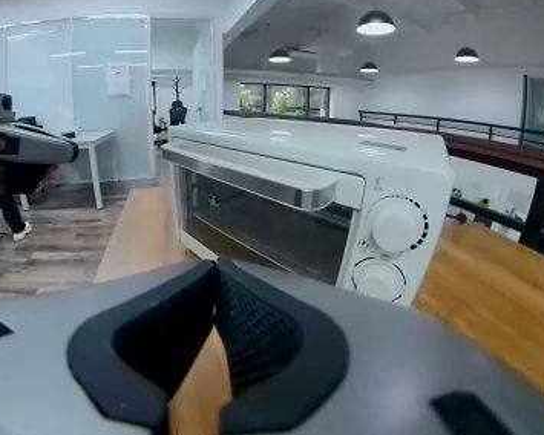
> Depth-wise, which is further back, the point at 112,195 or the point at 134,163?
The point at 134,163.
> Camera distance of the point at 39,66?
Approx. 1.66 metres.
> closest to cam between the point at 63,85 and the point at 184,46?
The point at 63,85.
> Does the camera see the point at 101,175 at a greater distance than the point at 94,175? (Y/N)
Y.
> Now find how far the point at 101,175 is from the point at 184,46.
Approx. 2.80 metres.
